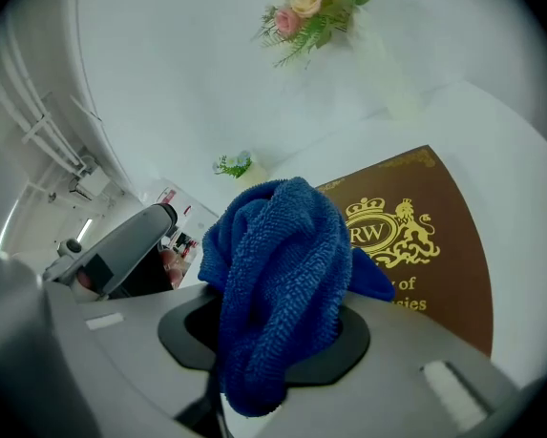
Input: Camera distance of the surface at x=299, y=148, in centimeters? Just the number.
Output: 41.0
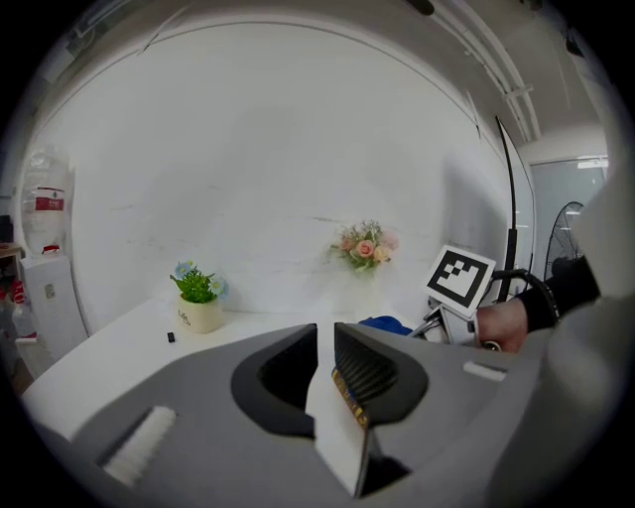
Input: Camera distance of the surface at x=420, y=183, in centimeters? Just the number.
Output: 51.8
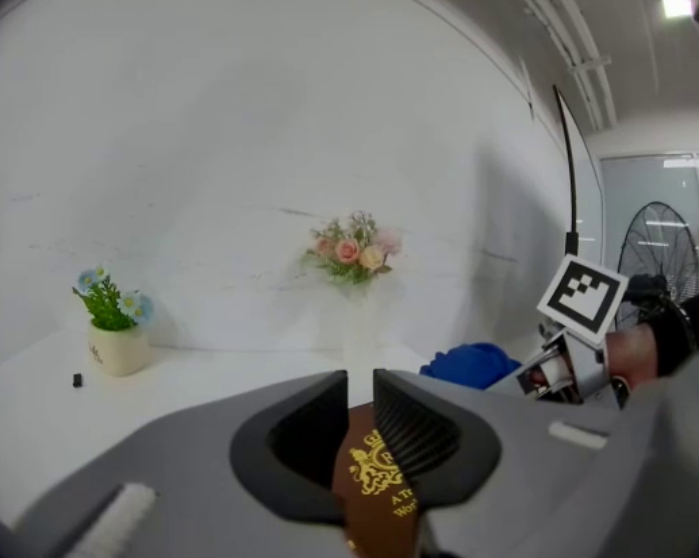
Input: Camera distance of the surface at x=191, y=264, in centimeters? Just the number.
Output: 33.8
